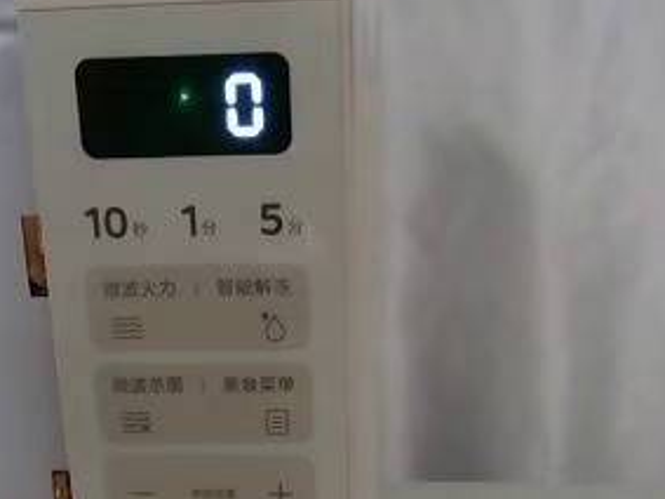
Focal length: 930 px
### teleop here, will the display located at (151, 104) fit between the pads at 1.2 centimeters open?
No.

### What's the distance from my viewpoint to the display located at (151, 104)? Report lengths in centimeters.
22.9 centimeters.

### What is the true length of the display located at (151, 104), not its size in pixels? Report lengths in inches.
2.1 inches.

